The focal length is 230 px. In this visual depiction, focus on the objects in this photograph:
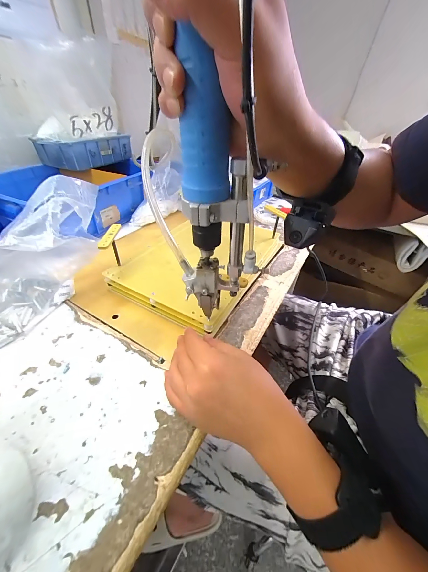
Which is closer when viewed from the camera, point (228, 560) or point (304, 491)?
point (304, 491)

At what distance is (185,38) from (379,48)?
4.832 ft

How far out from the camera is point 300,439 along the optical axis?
0.632 feet

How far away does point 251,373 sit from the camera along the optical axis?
21.5 centimetres

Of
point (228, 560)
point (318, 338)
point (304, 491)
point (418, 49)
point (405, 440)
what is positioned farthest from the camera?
point (418, 49)

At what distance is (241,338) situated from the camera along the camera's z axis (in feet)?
1.015

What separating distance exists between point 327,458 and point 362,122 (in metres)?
1.457

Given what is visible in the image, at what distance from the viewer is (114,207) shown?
50.8 centimetres

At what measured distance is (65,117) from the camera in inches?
18.82

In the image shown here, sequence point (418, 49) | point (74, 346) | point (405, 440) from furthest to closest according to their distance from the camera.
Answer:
point (418, 49) > point (74, 346) > point (405, 440)

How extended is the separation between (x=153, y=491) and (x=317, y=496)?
130 mm

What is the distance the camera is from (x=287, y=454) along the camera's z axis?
18.7cm

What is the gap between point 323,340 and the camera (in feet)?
1.478

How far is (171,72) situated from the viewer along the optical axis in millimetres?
127

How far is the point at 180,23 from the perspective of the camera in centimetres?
11.4

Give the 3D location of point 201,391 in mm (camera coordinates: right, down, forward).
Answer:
(-11, 90, 196)

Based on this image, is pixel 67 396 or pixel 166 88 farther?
pixel 67 396

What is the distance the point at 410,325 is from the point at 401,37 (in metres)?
1.486

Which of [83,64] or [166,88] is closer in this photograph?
[166,88]

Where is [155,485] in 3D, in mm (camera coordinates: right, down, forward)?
(-49, 165, 190)

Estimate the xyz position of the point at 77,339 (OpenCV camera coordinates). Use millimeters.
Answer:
(-176, 69, 295)

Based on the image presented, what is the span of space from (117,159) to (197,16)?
22.96 inches

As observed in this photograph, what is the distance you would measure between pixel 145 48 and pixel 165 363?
867 millimetres
